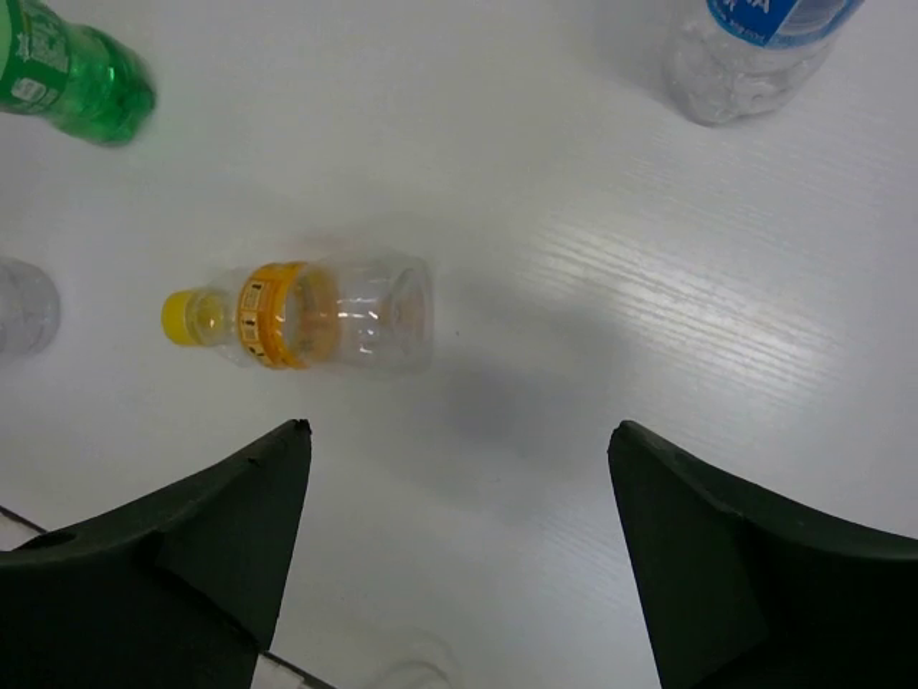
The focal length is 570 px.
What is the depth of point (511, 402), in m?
0.308
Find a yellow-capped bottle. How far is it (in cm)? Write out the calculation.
Pixel: (309, 316)
Opposite edges: (162, 311), (433, 311)
Size in pixels = 433 - 162 = 271 px
Physical size ≈ 14.8 cm
Distance = focal length · physical size / size in pixels = 570 · 14.8 / 271 = 31.1 cm
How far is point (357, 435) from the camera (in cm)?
32.9
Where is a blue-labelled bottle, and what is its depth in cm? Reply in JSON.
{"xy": [746, 58], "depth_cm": 21.9}
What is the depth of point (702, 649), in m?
0.093
